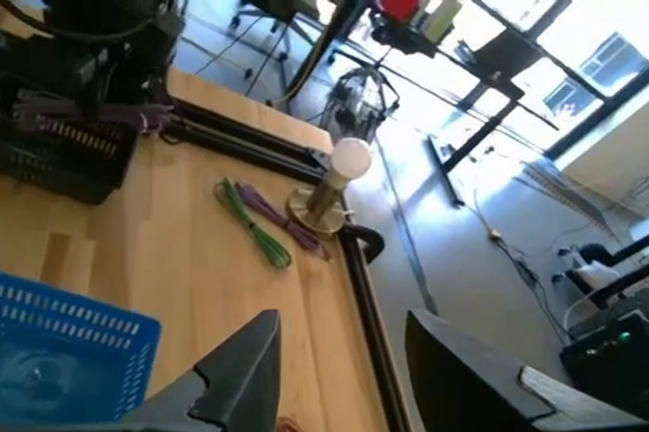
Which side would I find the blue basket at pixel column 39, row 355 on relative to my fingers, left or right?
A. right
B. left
B
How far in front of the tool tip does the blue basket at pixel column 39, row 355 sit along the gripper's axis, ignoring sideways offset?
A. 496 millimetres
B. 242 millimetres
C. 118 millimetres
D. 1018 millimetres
B
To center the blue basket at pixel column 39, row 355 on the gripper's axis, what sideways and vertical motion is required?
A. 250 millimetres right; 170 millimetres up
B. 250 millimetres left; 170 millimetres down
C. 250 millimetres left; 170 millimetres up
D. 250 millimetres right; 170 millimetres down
B
